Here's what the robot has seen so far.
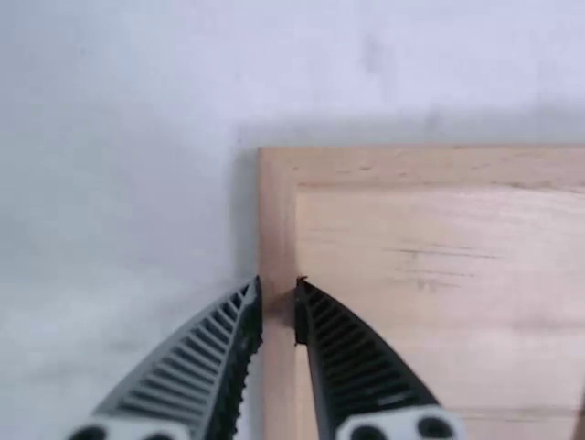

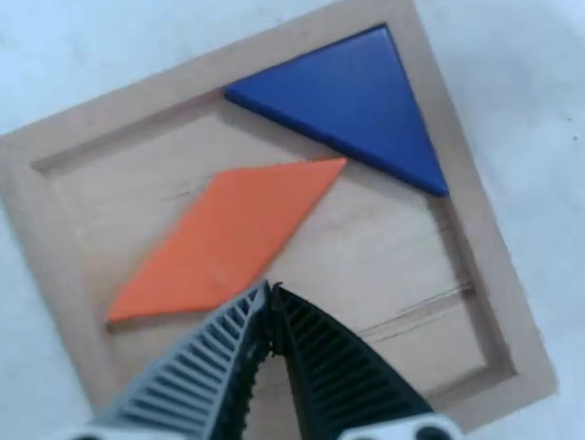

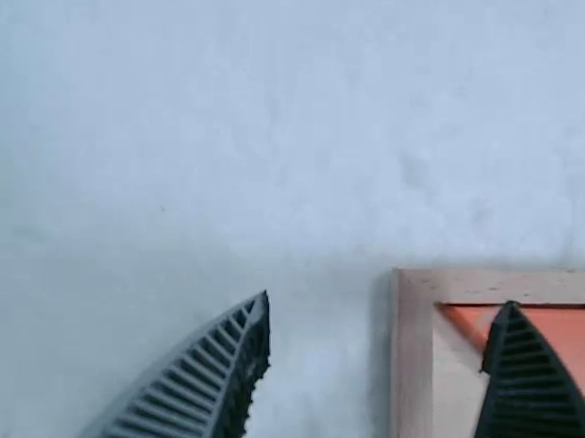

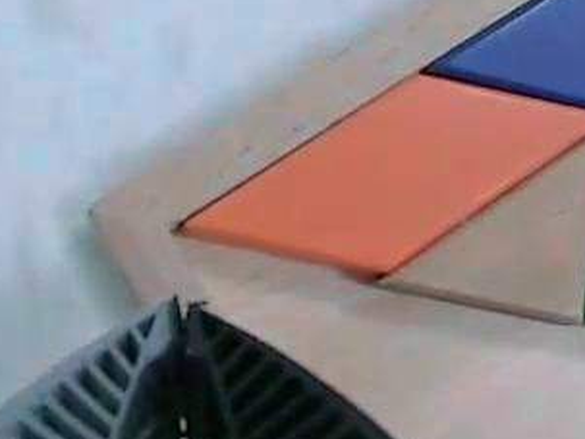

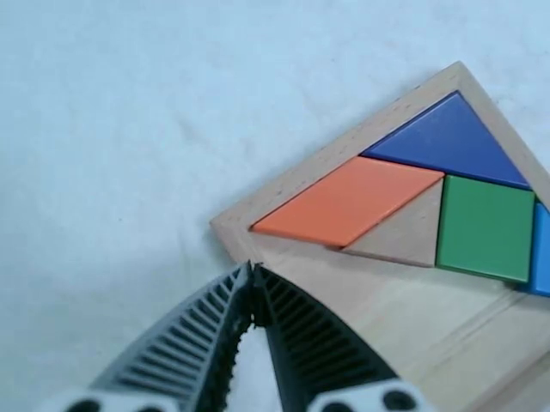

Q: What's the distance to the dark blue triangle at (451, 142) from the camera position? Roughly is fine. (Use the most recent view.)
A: about 15 centimeters
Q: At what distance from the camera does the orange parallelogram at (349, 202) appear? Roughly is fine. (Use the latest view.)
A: about 14 centimeters
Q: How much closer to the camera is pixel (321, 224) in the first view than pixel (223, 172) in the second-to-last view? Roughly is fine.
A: 2 centimeters
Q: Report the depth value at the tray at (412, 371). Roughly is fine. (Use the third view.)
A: about 14 centimeters
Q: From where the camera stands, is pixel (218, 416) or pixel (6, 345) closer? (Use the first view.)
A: pixel (218, 416)
